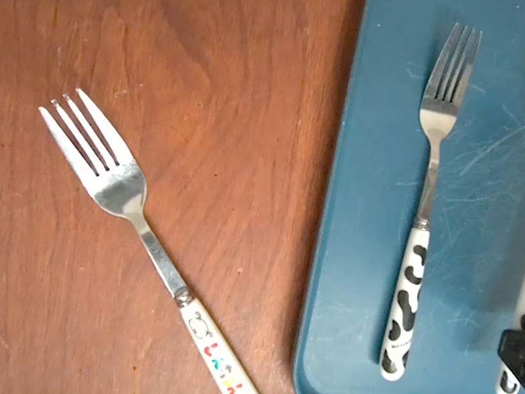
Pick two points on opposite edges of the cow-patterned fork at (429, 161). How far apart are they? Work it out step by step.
True span ≈ 18.1 cm
Endpoints: (381, 373), (461, 26)
Apparent span = √((461 - 381)² + (373 - 26)²) = 356 px
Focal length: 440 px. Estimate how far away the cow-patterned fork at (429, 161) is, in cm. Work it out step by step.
Depth = focal length · true span / apparent span = 440 · 18.1 / 356 = 22.4 cm
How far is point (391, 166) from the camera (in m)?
0.23
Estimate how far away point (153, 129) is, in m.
0.19
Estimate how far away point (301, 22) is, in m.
0.21
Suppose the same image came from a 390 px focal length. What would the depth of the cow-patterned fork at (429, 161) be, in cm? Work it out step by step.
Depth = focal length · true span / apparent span = 390 · 18.1 / 356 = 19.8 cm
